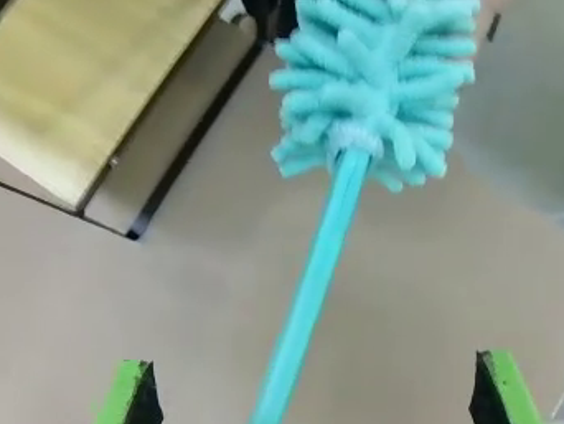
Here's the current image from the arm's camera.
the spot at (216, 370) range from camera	48cm.
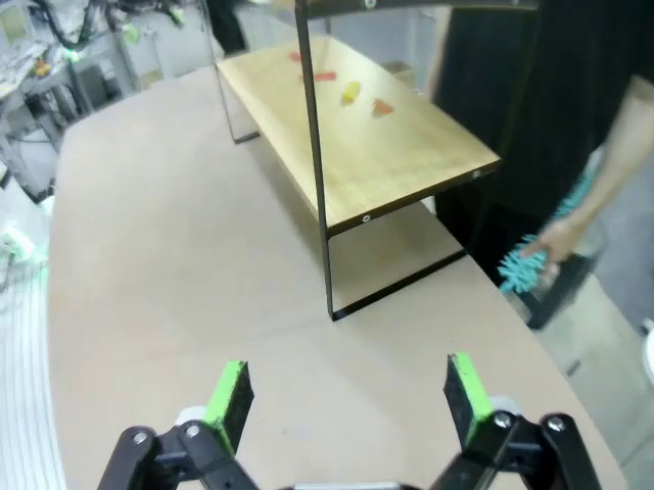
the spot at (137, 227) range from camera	54cm.
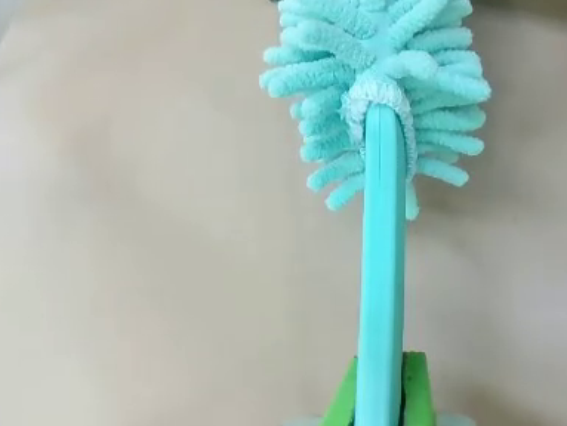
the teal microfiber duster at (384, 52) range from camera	14cm.
